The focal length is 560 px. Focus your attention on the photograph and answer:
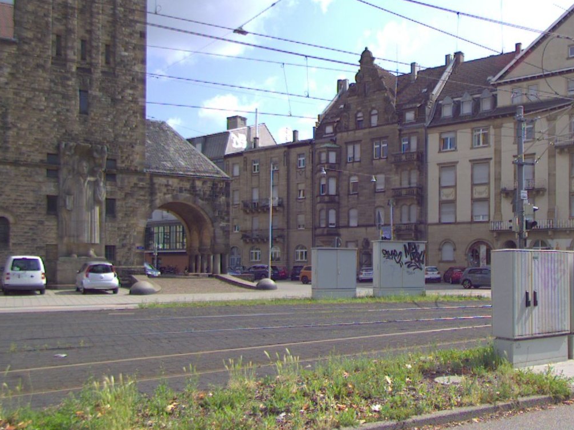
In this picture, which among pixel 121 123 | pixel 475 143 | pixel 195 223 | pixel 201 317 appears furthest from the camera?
pixel 475 143

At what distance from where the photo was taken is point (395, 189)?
193 feet

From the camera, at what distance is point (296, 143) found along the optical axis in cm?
6941

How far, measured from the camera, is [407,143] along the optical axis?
5947 cm

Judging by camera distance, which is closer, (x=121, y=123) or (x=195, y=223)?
(x=121, y=123)

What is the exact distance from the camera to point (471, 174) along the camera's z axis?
179 ft

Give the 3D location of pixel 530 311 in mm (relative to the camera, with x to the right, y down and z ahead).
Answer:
(3129, 1181, 6852)

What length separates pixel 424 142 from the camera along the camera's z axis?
57.9 m

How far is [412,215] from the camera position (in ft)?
192

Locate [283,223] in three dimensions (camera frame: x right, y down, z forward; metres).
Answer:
(-0.27, 1.03, 69.49)

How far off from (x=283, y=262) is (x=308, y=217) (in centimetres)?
639

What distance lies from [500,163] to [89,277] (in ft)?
129

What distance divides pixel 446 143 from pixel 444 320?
4751cm

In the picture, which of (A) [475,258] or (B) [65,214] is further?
(A) [475,258]

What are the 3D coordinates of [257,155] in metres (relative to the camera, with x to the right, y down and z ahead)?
(-3.60, -7.22, 72.98)

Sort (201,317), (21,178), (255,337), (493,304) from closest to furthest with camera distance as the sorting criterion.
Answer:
(493,304), (255,337), (201,317), (21,178)

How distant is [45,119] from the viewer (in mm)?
33807

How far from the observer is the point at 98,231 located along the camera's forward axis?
34.5 meters

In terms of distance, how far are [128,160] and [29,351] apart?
93.1 feet

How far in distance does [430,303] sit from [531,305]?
33.1 ft

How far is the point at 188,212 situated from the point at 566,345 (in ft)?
118

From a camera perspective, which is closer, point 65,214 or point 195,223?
point 65,214

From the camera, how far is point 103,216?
34.7m
